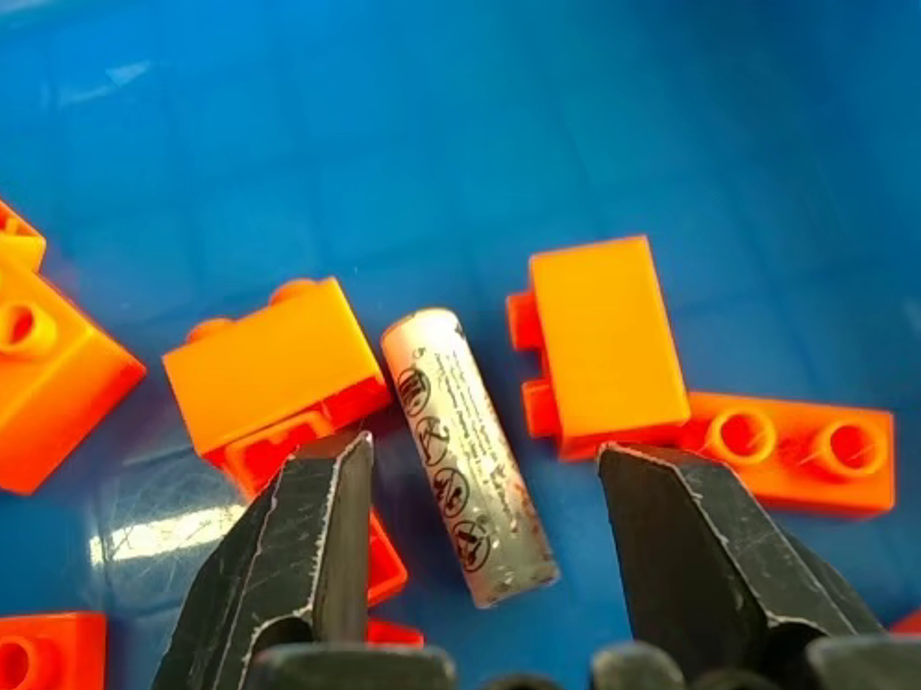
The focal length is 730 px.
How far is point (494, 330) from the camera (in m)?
0.126
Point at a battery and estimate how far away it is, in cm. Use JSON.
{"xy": [470, 457], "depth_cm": 10.7}
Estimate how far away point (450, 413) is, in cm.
10.9
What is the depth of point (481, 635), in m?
0.111
